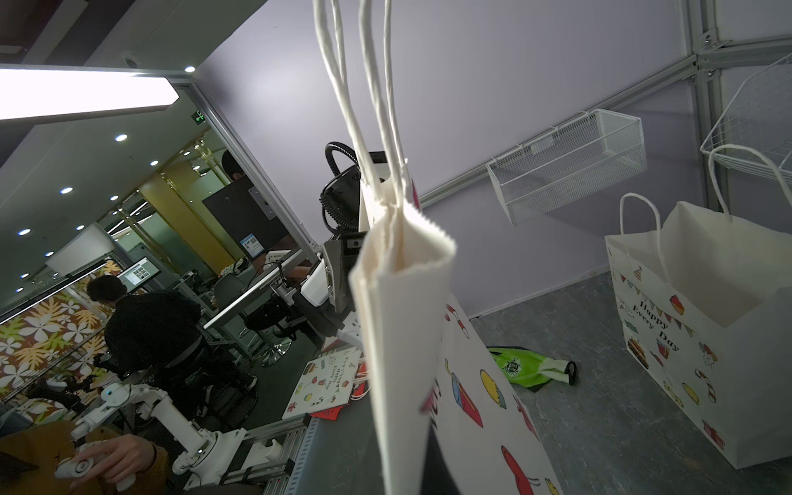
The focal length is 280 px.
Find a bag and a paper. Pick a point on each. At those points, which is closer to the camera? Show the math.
Bag: pixel (702, 274), depth ≈ 44.6 cm
Paper: pixel (323, 389), depth ≈ 94.1 cm
Depths: 44.6 < 94.1
Closer to the camera: bag
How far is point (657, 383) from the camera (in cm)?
50.3
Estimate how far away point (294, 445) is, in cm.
8.0
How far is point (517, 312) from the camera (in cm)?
79.4
